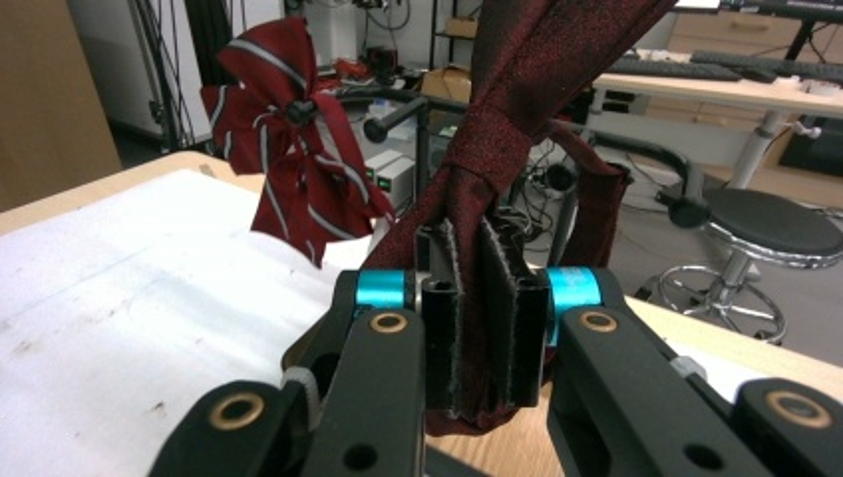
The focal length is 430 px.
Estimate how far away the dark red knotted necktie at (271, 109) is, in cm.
23.8
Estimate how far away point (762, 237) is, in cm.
95.0
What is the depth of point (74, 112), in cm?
155.6
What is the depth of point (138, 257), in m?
0.41
